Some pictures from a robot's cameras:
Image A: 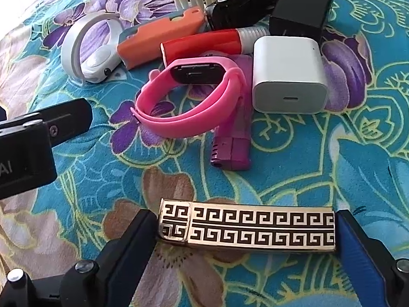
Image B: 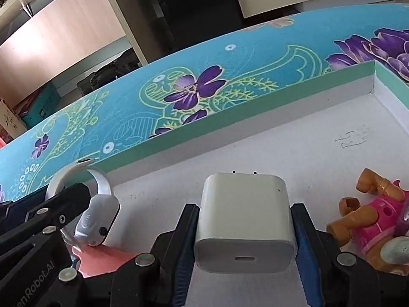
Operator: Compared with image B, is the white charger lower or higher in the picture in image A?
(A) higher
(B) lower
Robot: A
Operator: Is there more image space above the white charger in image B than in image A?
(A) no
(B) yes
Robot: B
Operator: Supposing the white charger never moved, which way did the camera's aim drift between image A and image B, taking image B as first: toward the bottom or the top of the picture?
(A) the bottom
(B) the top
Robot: A
